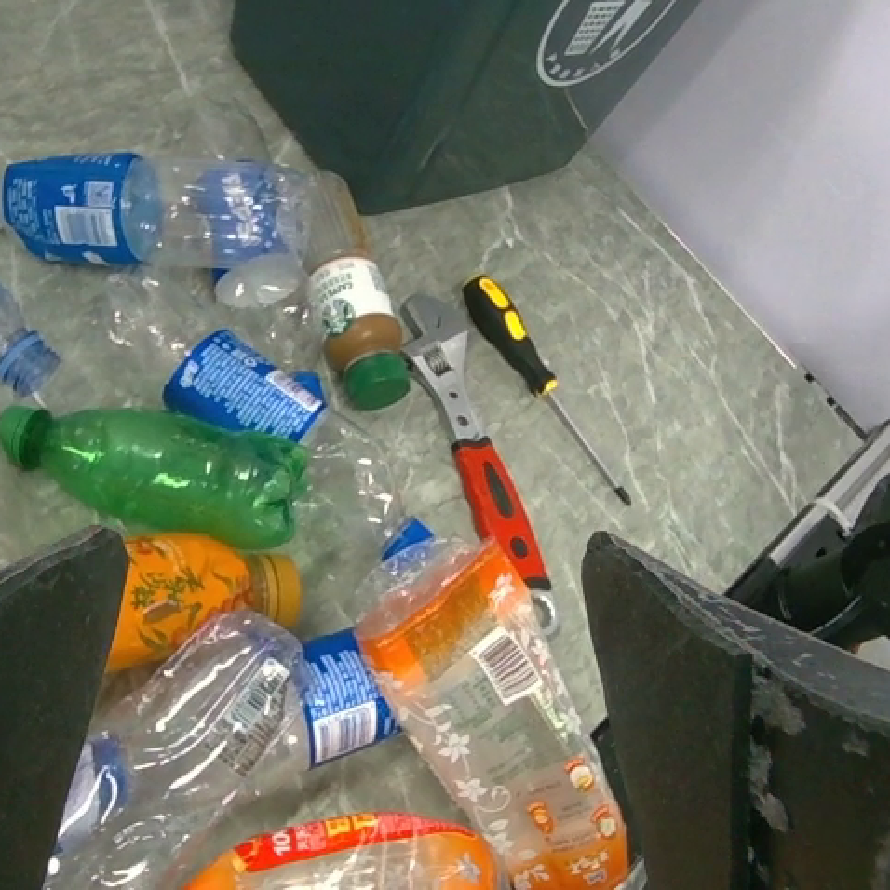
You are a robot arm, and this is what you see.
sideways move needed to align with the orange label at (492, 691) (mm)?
Best guess: 56 millimetres right.

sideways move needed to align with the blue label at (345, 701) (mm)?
Best guess: 12 millimetres left.

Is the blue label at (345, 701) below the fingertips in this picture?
Yes.

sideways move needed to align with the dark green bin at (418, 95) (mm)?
Best guess: 24 millimetres right.

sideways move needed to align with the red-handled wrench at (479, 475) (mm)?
Best guess: 66 millimetres right.

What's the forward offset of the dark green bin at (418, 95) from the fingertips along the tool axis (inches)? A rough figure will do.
That'd be 17 inches.

